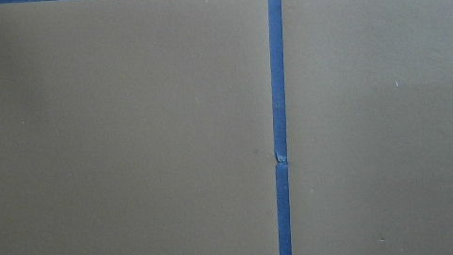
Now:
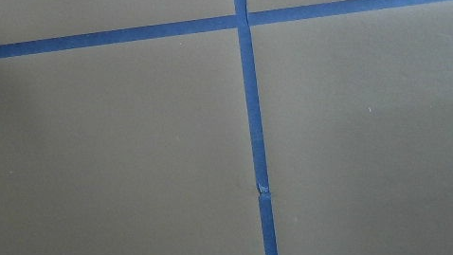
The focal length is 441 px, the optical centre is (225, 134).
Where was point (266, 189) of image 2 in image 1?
[284, 158]
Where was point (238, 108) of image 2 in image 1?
[261, 73]
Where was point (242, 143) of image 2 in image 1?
[263, 110]
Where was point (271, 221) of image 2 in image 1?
[286, 191]
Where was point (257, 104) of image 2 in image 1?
[281, 70]
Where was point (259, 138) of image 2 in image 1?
[280, 106]
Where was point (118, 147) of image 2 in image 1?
[135, 105]
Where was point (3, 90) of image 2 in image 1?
[18, 37]
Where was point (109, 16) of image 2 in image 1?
out of view
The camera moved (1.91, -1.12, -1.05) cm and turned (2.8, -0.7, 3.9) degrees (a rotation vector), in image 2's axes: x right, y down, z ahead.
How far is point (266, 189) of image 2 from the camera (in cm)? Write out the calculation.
Match in image 1: (284, 158)
Lens distortion: small
Without the rotation = (284, 158) rotated by (-2.8, 0.7, -3.9) degrees = (292, 175)
Disparity in x = 292 - 266 = 26 px
Pixels from centre = 292 - 225 = 67 px
Depth = (focal length * move right - pixels from centre * move ahead) / disparity = (441 * 1.91 - 67 * (-1.05)) / 26 = (842.31 - (-70.35)) / 26 = 912.66 / 26 = 35.1 cm
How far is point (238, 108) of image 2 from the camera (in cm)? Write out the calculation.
Match in image 1: (261, 73)
Lens distortion: small
Without the rotation = (261, 73) rotated by (-2.8, 0.7, -3.9) degrees = (263, 92)
Disparity in x = 263 - 238 = 25 px
Pixels from centre = 263 - 225 = 38 px
Depth = (focal length * move right - pixels from centre * move ahead) / disparity = (441 * 1.91 - 38 * (-1.05)) / 25 = (842.31 - (-39.9)) / 25 = 882.21 / 25 = 35.3 cm
